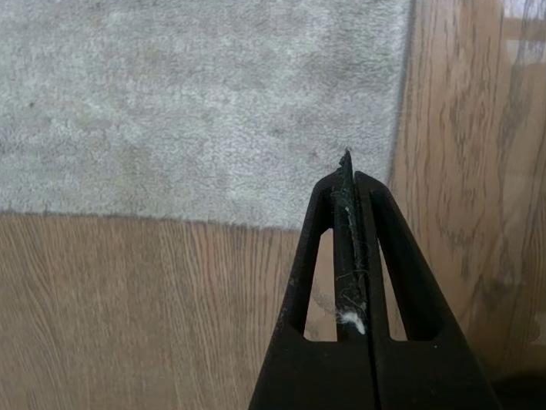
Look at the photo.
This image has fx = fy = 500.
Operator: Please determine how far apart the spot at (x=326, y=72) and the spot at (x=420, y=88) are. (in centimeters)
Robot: around 9 cm
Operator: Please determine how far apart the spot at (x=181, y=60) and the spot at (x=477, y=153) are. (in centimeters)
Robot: around 28 cm
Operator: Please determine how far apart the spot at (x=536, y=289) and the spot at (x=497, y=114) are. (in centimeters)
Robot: around 20 cm
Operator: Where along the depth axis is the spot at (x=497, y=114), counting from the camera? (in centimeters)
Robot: around 44 cm
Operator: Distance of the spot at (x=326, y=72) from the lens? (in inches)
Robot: around 17 in
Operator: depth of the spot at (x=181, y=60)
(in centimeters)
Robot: around 44 cm
